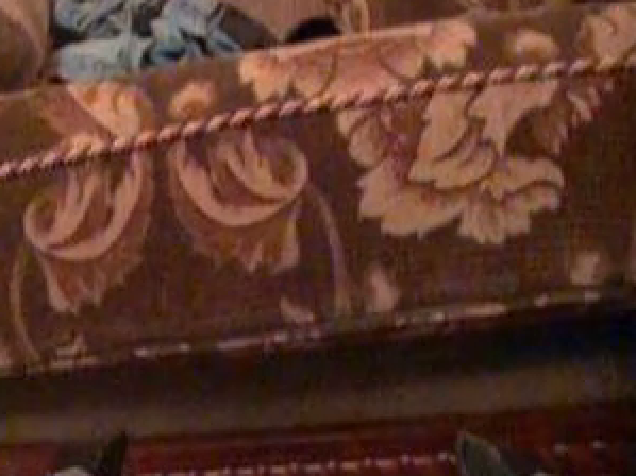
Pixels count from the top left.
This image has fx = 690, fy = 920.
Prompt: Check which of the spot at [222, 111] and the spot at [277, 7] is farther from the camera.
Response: the spot at [277, 7]

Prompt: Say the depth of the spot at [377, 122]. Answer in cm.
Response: about 65.5 cm

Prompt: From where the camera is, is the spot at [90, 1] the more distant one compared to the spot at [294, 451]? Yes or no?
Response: yes

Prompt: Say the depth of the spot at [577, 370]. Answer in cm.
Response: about 77.4 cm

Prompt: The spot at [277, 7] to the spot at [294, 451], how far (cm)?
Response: about 87.4 cm

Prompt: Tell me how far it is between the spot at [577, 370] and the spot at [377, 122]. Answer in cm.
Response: about 31.5 cm

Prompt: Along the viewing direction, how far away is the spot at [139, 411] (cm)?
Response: about 78.6 cm

